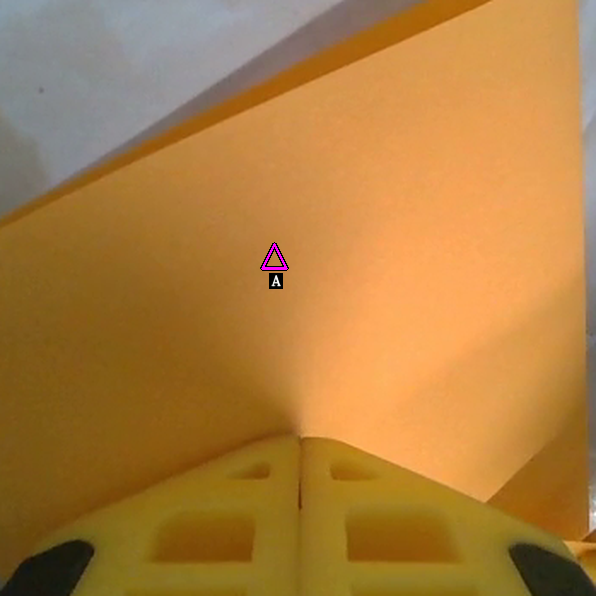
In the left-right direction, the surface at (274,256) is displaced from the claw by 3 millimetres left.
